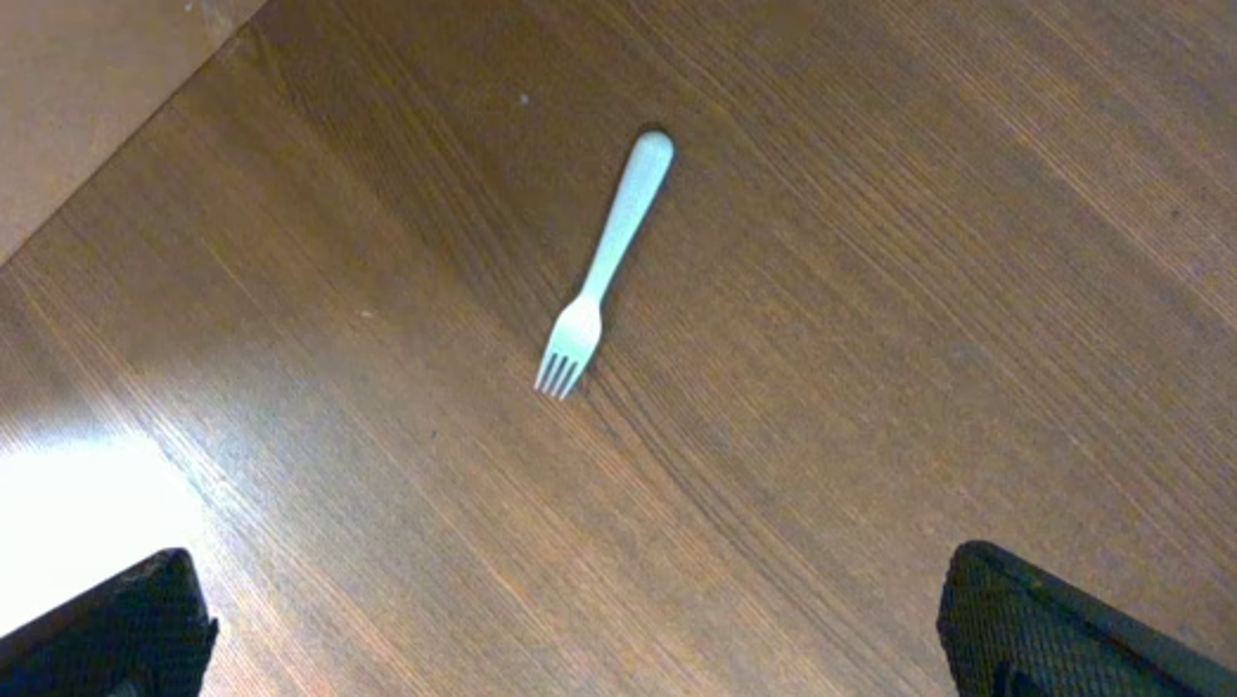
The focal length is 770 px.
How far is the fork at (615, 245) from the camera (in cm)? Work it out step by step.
True size: about 16.4 cm
Edges: (549, 395), (665, 133)
Apparent size = sqrt((665 - 549)^2 + (395 - 133)^2) = 287 px
Distance = focal length * true size / apparent size = 770 * 16.4 / 287 = 44.0 cm
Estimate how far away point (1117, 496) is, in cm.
40.2
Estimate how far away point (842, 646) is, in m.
0.408
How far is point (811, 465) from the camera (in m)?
0.419
